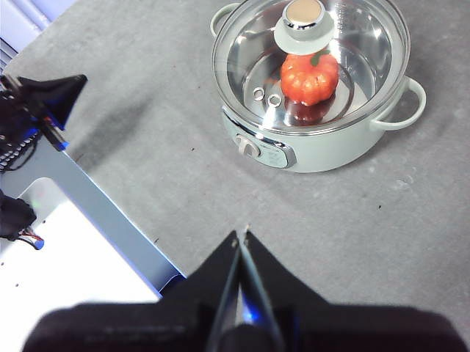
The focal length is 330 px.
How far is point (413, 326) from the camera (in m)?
0.05
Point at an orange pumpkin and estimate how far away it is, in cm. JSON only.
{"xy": [310, 80], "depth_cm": 43.0}
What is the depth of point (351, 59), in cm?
49.2
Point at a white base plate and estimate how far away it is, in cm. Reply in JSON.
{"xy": [67, 257], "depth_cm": 51.7}
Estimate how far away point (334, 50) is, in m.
0.49
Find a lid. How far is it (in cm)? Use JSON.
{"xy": [242, 66], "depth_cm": 48.8}
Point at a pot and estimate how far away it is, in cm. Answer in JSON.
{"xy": [316, 147], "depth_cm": 39.4}
